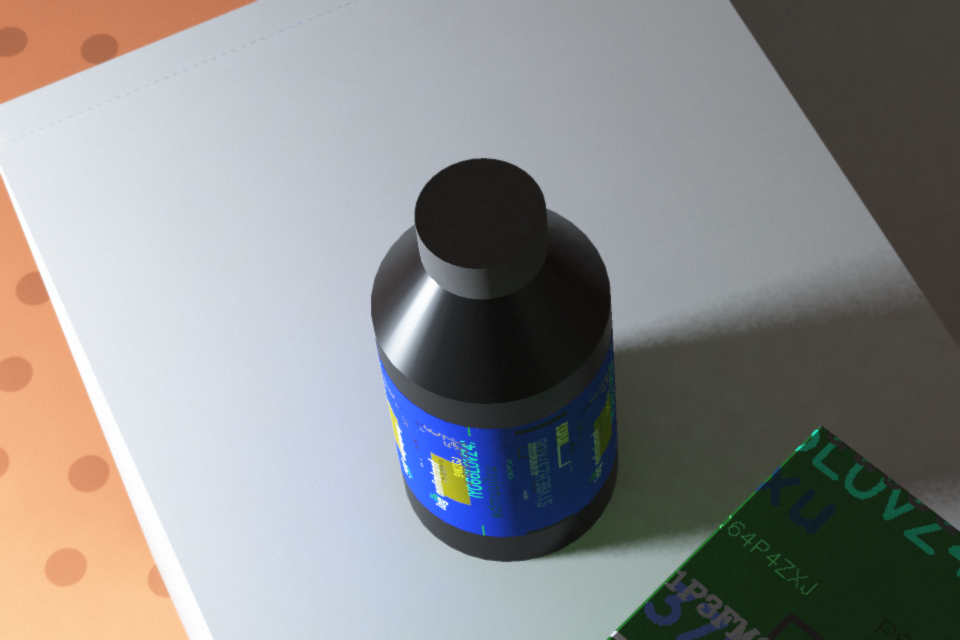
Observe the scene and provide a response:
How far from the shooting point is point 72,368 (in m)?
1.057

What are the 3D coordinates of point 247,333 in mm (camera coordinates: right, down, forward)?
(-64, 4, 724)

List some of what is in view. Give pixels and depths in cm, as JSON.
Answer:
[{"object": "bottle", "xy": [498, 365], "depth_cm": 60.6}]

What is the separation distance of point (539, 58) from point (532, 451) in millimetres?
171

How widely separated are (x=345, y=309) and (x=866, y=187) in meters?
0.265

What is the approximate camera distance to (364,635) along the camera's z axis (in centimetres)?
67.5

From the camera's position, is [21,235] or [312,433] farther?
[21,235]

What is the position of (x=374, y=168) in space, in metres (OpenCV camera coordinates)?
(-0.030, -0.043, 0.750)

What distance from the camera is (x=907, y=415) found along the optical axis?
27.47 inches

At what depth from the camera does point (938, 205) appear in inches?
36.31

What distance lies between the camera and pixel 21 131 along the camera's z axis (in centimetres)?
76.4

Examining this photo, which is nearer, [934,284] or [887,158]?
[887,158]

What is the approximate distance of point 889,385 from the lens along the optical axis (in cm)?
70.3

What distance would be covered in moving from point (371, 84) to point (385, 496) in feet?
0.443

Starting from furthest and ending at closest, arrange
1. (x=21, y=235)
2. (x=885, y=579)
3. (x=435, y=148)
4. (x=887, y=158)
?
1. (x=21, y=235)
2. (x=887, y=158)
3. (x=435, y=148)
4. (x=885, y=579)

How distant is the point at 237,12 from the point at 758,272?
0.178 meters

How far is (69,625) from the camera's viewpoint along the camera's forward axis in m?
0.998

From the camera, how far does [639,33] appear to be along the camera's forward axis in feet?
2.521
